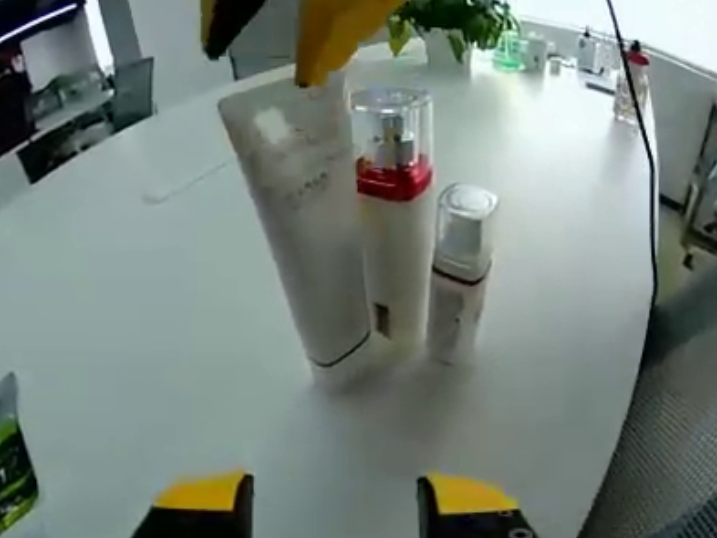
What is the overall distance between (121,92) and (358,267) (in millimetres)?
2313

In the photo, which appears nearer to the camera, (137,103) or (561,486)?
(561,486)

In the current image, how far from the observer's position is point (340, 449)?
0.687 feet

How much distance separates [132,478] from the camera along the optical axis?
0.192 meters

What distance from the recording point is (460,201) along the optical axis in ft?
0.593

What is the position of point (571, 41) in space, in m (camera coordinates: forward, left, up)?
(1.560, -1.149, 1.243)

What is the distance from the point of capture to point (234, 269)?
348mm

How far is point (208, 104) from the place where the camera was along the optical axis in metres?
0.914

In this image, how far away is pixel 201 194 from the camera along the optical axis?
480 millimetres

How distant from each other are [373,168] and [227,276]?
0.209 m

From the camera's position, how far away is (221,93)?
3.297ft

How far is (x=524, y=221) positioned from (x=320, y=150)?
29.5cm

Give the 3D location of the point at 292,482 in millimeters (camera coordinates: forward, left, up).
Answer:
(194, 37, -122)

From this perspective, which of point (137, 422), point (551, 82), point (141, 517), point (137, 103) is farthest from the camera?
point (137, 103)

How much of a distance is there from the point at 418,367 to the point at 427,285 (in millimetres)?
56

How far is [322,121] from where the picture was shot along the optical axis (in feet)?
0.480

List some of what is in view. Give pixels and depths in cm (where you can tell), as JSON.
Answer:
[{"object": "smaller clear-capped bottle", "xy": [458, 270]}, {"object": "tall white tube", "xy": [309, 232], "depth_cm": 16.1}, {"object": "potted plant", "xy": [457, 4], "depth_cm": 84.3}, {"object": "round white table", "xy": [146, 305], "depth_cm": 31.9}]

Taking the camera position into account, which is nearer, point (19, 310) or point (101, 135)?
point (19, 310)
